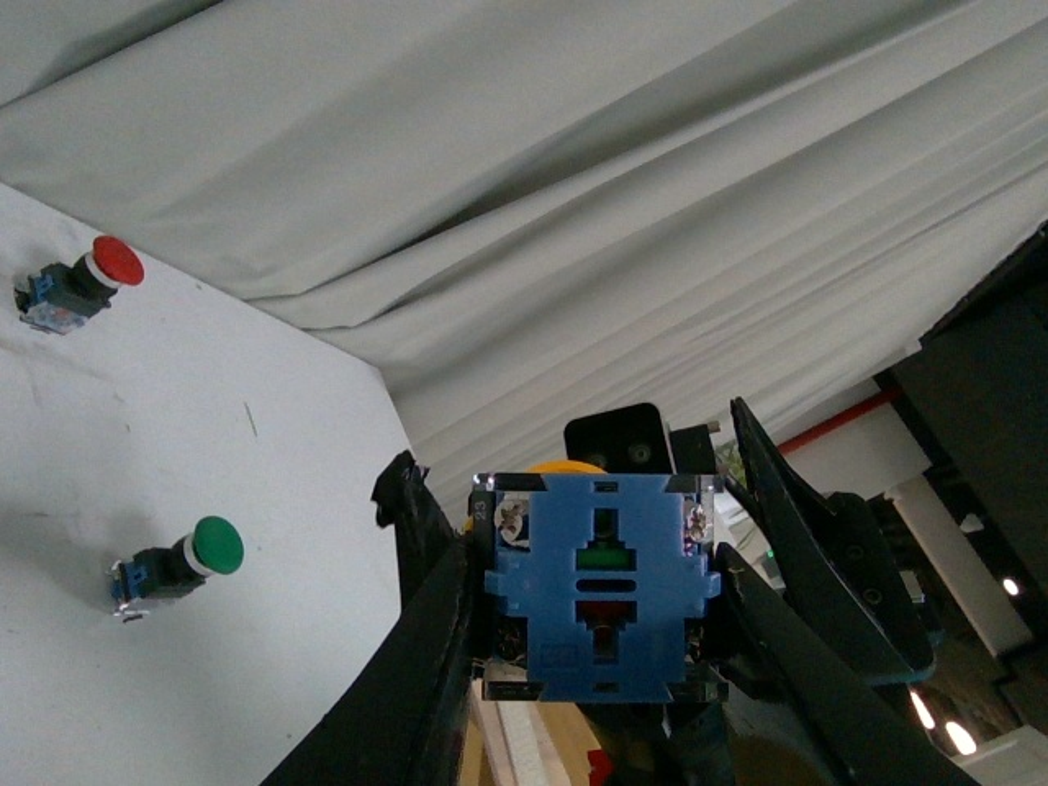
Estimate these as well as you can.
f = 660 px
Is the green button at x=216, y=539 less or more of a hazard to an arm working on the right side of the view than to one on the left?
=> less
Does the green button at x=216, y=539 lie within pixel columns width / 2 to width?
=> no
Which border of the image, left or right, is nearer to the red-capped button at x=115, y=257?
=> left
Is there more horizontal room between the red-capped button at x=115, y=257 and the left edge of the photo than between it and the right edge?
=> no
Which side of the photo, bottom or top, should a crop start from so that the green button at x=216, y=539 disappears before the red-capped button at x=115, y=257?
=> bottom
